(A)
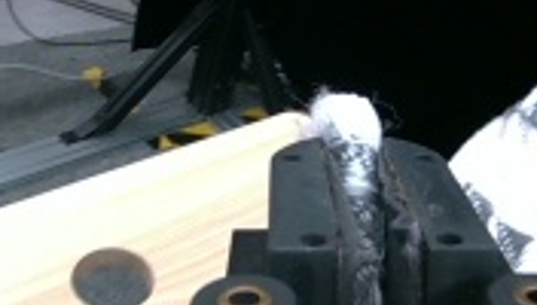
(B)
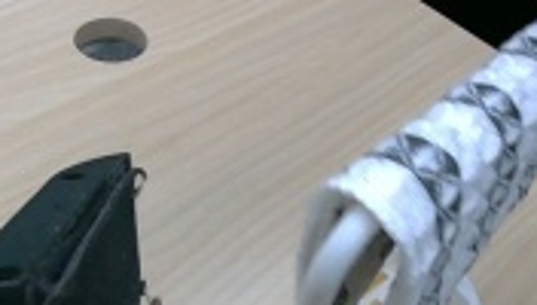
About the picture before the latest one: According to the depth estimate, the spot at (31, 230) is 0.43 m from the camera.
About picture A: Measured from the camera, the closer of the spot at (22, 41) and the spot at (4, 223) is the spot at (4, 223).
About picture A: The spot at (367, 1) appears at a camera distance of 1.21 m.
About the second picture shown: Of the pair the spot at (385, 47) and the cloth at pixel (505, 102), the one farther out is the spot at (385, 47).
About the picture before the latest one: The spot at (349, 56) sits 1.28 m from the camera.
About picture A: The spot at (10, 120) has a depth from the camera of 1.42 m.
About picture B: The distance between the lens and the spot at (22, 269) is 0.07 m.
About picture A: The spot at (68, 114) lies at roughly 1.48 m from the camera.
